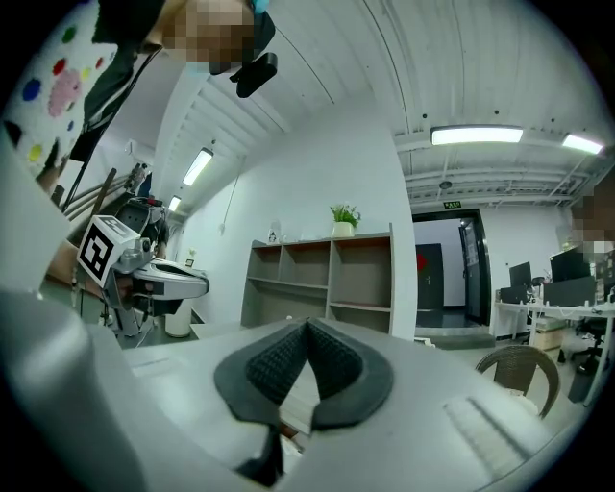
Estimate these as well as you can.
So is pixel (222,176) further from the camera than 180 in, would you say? nope
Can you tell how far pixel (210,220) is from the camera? about 214.9 cm
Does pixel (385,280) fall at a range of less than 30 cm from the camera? nope
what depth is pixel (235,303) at about 117.0 cm
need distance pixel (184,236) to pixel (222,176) about 216.6 cm
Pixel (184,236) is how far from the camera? about 332.7 cm
